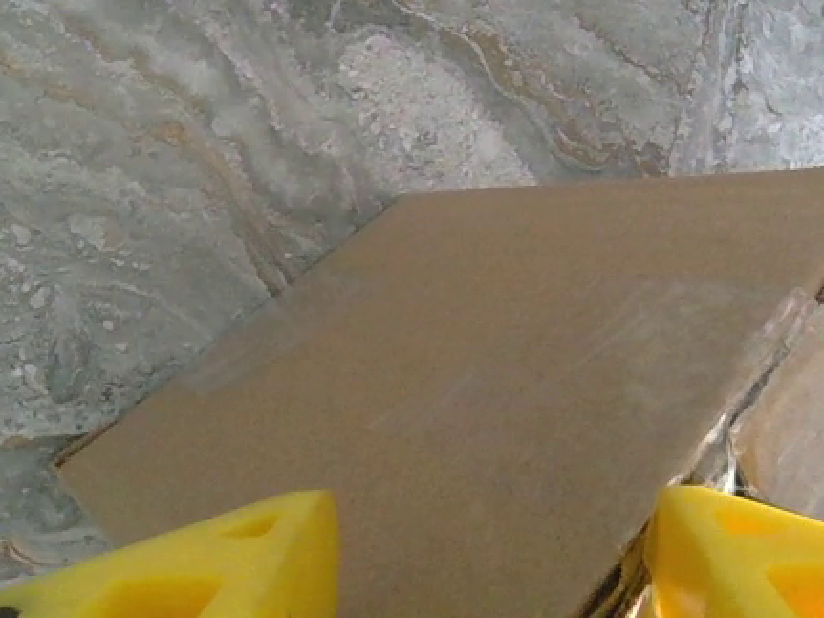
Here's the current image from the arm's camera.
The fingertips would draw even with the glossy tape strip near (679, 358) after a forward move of 1.1 in.
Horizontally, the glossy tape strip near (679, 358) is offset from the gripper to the right.
